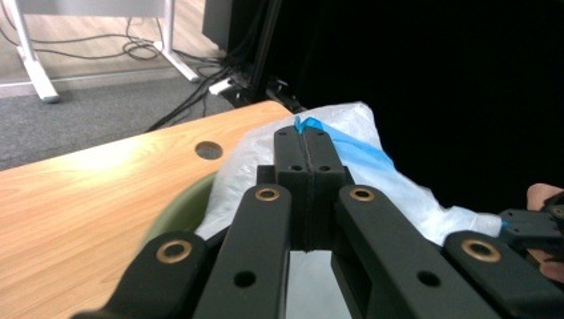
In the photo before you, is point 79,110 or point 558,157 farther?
point 79,110

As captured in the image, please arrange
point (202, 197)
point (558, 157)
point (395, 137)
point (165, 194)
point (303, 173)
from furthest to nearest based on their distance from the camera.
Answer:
point (395, 137), point (558, 157), point (165, 194), point (202, 197), point (303, 173)

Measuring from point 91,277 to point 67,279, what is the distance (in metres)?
0.02

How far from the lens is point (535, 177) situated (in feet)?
3.29

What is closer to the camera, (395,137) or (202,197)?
(202,197)

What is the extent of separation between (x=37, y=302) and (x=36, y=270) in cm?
3.6

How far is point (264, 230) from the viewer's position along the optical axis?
0.208 feet

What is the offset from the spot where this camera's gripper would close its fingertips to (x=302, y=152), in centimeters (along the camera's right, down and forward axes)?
(0.2, 0.2, -0.9)

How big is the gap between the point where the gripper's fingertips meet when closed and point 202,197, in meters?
0.11

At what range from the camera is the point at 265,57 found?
159.9 cm

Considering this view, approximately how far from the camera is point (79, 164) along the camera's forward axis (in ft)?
1.36

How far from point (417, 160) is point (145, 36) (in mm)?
2000

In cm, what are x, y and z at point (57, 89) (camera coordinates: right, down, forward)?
(-111.9, -34.9, 142.9)

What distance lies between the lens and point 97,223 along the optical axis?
1.177 ft

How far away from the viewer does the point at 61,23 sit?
1.89m

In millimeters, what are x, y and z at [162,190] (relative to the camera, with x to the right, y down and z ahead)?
(-175, 46, 424)

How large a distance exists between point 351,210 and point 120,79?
1.90m

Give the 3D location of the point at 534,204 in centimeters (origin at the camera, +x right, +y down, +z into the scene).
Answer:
(21.2, 3.7, 24.0)

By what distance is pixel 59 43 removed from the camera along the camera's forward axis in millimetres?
1721

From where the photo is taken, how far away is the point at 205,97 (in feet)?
5.77

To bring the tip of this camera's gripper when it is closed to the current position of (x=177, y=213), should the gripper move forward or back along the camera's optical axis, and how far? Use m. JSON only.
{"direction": "forward", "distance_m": 0.069}

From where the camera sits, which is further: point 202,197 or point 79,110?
point 79,110

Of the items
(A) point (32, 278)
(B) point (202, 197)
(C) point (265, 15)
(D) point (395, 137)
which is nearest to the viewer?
(B) point (202, 197)

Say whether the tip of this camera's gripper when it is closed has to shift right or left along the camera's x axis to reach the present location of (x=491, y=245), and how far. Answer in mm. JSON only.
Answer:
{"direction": "right", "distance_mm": 39}

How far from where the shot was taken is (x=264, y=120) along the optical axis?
0.63m

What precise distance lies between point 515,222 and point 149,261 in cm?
23.8

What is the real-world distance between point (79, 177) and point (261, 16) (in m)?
1.48
